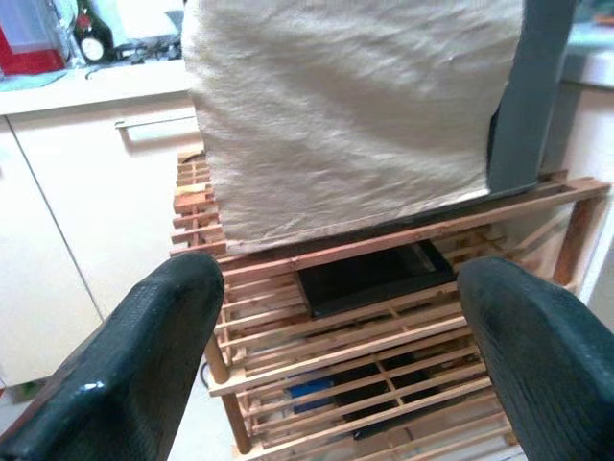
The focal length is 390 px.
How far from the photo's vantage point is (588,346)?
0.062 m

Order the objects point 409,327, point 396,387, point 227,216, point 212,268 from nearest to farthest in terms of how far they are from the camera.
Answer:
point 212,268, point 227,216, point 409,327, point 396,387

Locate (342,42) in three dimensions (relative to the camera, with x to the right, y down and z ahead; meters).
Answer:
(0.029, -0.167, 0.350)

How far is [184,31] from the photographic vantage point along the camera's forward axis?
32.3 cm

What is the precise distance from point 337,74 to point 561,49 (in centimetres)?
26.4

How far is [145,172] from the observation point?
0.849 meters

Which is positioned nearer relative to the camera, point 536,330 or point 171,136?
point 536,330

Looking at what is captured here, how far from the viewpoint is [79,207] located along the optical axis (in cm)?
85.1

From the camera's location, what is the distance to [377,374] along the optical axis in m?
0.754

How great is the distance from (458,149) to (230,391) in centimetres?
45.0

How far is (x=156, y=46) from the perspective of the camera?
1050mm

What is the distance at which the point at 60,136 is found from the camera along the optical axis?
0.776 metres

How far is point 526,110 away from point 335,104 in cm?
23.8

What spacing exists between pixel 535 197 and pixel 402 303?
242mm

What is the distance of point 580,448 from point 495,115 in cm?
44.5

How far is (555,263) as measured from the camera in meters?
0.631

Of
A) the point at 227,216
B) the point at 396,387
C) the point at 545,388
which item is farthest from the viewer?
the point at 396,387

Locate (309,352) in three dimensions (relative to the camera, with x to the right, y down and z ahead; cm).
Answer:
(-0.2, 18.8, 59.5)

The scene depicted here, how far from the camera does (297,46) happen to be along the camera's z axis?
344mm

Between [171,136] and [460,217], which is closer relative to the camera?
[460,217]

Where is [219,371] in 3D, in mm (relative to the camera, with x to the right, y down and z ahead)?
(-130, 202, 556)

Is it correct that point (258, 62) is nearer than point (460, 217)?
Yes

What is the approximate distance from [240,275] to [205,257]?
0.357 meters
